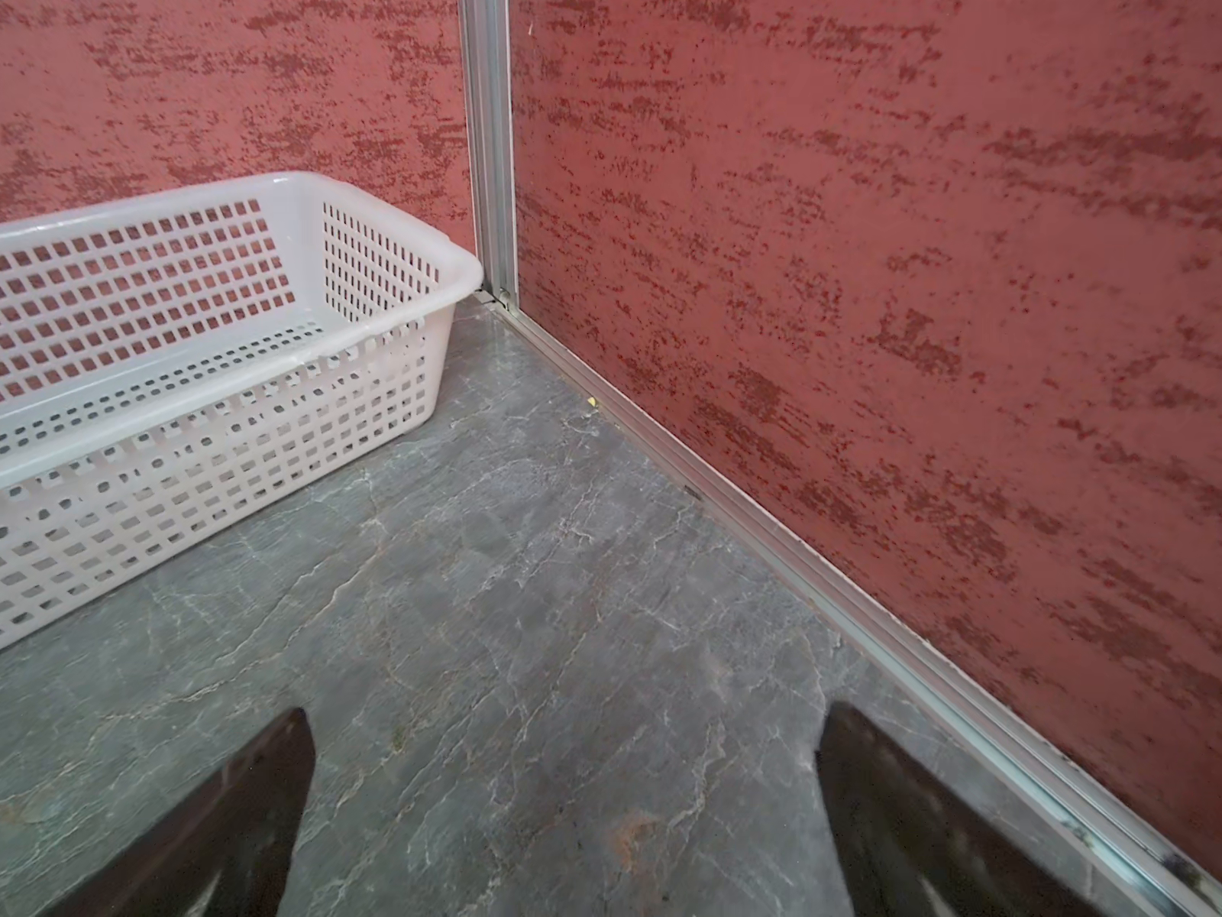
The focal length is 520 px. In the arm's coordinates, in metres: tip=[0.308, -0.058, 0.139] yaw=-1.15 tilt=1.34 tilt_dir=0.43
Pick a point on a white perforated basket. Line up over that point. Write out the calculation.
White perforated basket: at (105, 374)
Spot straight below the gripper: (559, 911)
Gap right in the image ~ -0.328 m
Gap up in the image ~ 0.281 m
Image right, in the arm's axes = (cos(yaw), sin(yaw)) = (cos(-1.15), sin(-1.15)) = (0.408, -0.913)
Image up, in the arm's axes = (-sin(yaw), cos(yaw)) = (0.913, 0.408)
Move = gap right * image right + gap up * image up = -0.328 * (0.408, -0.913) + 0.281 * (0.913, 0.408) = (0.123, 0.414) m
New position = tip + move = (0.308, -0.058) + (0.123, 0.414) = (0.431, 0.356) m
Length of the move = sqrt(0.123**2 + 0.414**2) = 0.432 m
Already lined up (within 0.02 m)? 0.432 >= 0.02, so no
